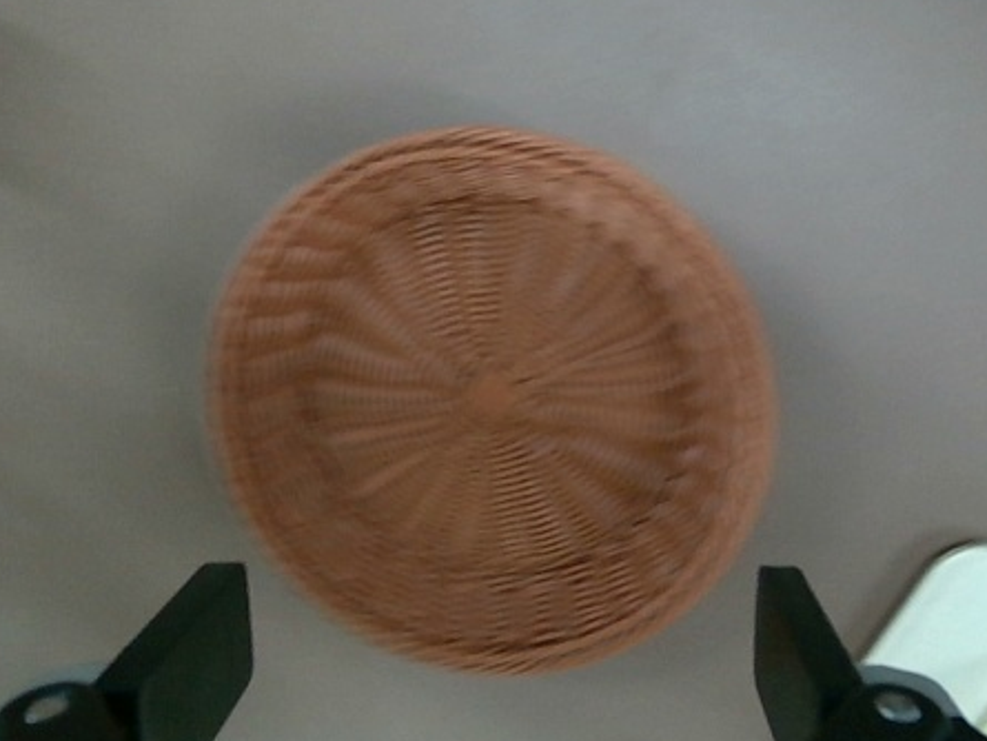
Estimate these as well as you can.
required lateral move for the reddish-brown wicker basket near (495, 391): Left.
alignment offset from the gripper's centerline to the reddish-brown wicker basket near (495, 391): Left 3 centimeters and down 5 centimeters.
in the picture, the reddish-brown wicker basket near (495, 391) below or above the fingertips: Above.
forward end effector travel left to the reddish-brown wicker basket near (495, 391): 31 centimeters.
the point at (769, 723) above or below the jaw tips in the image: Below.
